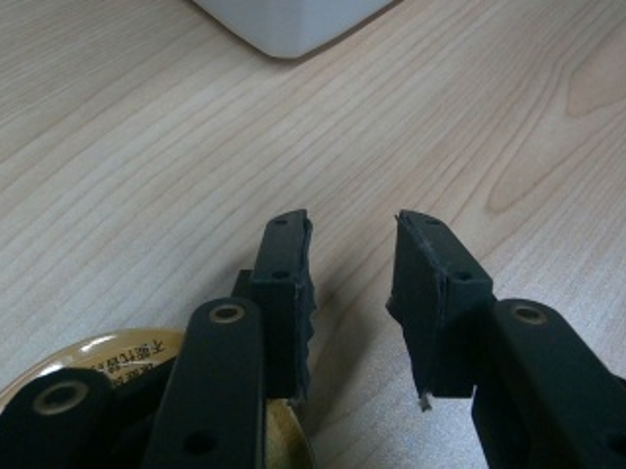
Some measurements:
> From this vantage point, how far off is the tin at (108,360)? [cm]
8.2 centimeters.
> Point (51,120) is how far from the camera? [cm]
13.9 centimeters.
> Would you say point (499,307) is behind point (175,176), depth-wise, from the camera's view?
No.
> Depth estimate for point (585,129), please. [cm]
15.5 centimeters.
> Does point (507,383) appear closer to the camera than point (270,135) in this picture?
Yes.
> I'd like to know the distance between the tin at (108,360) and point (499,307). [cm]
7.3 centimeters.
> Distance of point (247,165) from the lens? [cm]
13.7 centimeters.
> How far is point (247,165) away from point (270,135)? [cm]
1.4 centimeters.
